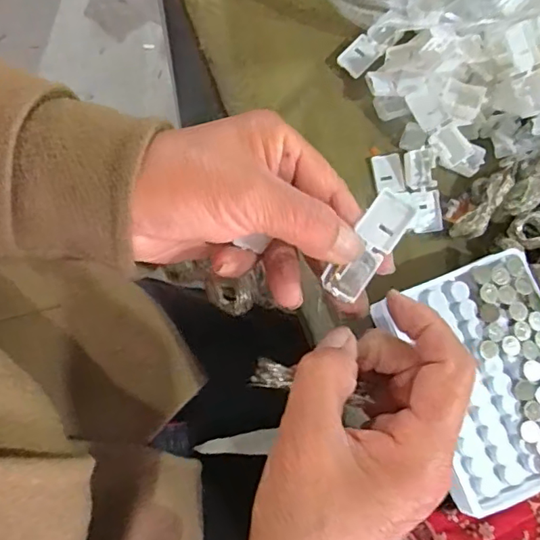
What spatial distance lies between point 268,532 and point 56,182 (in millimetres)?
161

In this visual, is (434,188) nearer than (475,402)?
No

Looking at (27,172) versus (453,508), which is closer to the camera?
(27,172)

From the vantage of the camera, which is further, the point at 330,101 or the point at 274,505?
the point at 330,101

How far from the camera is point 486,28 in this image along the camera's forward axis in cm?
34.2

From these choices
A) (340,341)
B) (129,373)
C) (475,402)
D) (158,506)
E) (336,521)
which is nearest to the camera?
(336,521)

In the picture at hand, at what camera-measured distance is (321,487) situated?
200 millimetres

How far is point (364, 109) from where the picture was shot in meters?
0.37

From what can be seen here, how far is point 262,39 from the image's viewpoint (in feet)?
1.21

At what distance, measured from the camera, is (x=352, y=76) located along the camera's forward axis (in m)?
0.36

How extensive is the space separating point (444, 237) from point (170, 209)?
0.678ft

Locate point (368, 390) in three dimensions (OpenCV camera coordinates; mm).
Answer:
(45, 55, 244)

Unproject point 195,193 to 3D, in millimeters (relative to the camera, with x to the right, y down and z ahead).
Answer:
(-30, -31, 215)

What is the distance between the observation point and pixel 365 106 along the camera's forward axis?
36.5 centimetres

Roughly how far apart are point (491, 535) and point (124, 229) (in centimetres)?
26.2

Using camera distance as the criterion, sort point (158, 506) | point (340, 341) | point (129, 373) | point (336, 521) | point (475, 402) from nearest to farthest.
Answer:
point (336, 521)
point (340, 341)
point (475, 402)
point (158, 506)
point (129, 373)

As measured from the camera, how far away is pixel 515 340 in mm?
305

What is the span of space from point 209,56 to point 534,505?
0.35 m

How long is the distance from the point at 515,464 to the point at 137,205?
24.8 centimetres

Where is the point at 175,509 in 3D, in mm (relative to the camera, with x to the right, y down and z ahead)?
(-65, 166, 368)

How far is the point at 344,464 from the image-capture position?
202 mm

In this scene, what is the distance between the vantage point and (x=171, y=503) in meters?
0.36
